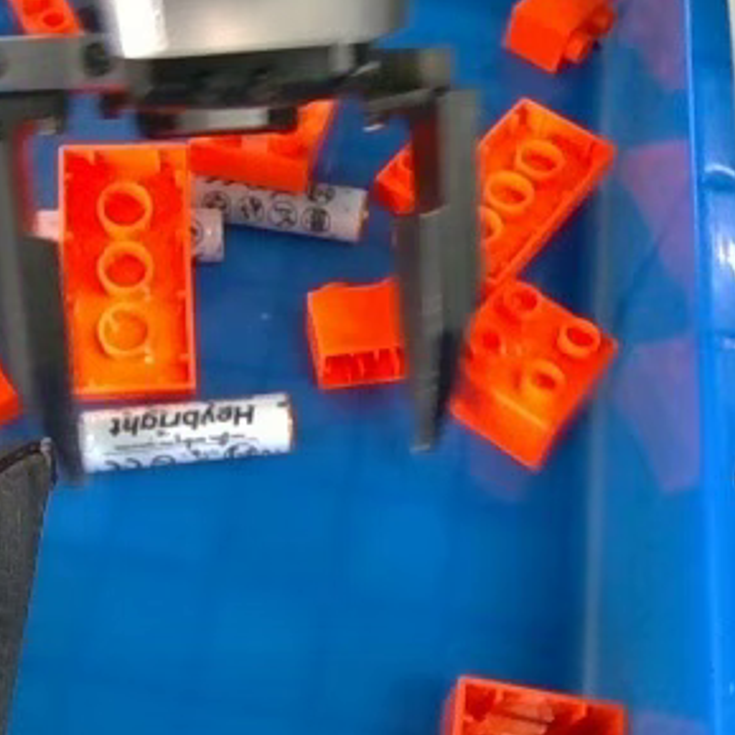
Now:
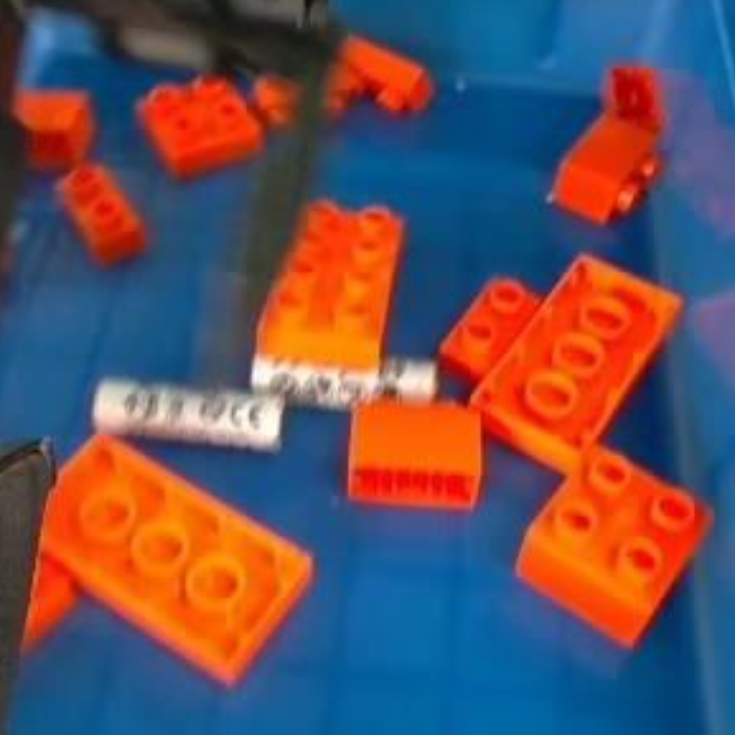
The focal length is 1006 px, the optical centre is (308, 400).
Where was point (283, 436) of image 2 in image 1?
[223, 247]
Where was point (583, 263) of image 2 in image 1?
[525, 106]
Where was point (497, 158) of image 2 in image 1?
[455, 3]
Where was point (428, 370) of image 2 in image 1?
[358, 196]
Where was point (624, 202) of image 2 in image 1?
[574, 51]
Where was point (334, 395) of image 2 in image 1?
[265, 214]
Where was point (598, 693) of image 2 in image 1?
[489, 501]
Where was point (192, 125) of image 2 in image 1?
out of view
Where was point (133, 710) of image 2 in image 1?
hidden
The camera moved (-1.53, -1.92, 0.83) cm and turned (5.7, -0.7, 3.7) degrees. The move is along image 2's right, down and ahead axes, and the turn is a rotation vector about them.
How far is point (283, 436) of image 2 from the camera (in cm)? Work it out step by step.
In image 1: (223, 247)
Lens distortion: small
With the camera's turn undone = (223, 247) rotated by (-5.7, 0.7, -3.7) degrees = (230, 354)
Disparity in y = 354 - 436 = -82 px
Pixels from centre = 354 - 400 = -46 px
Depth = (focal length · move down - pixels from centre · move ahead) / disparity = (1006 · (-1.92) - (-46) · 0.83) / (-82) = (-1931.52 - (-38.18)) / (-82) = -1893.34 / (-82) = 23.1 cm
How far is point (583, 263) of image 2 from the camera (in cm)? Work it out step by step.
In image 1: (525, 106)
Lens distortion: small
With the camera's turn undone = (525, 106) rotated by (-5.7, 0.7, -3.7) degrees = (517, 198)
Disparity in x = 517 - 583 = -66 px
Pixels from centre = 517 - 308 = 209 px
Depth = (focal length · move right - pixels from centre · move ahead) / disparity = (1006 · (-1.53) - 209 · 0.83) / (-66) = (-1539.18 - 173.47) / (-66) = -1712.65 / (-66) = 25.9 cm
